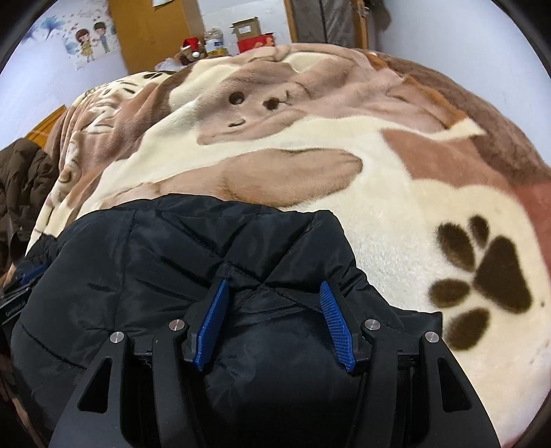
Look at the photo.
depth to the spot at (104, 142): 14 inches
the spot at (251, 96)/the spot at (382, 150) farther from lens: the spot at (251, 96)
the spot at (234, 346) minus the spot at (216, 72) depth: -11 inches
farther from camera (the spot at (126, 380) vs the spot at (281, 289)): the spot at (281, 289)
